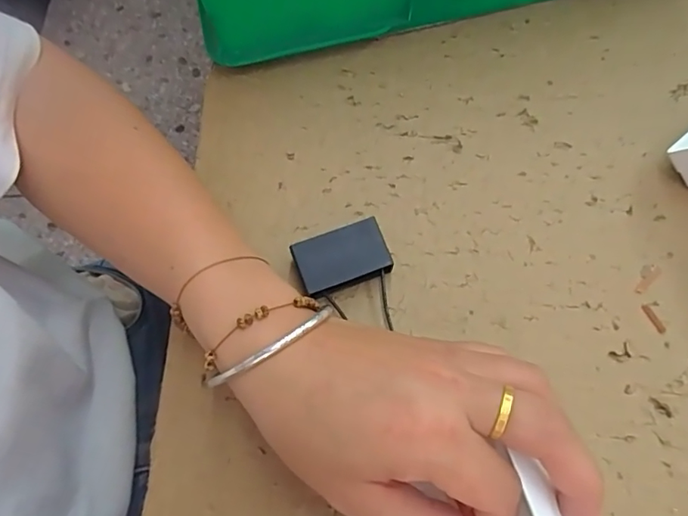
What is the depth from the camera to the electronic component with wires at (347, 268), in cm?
26.4
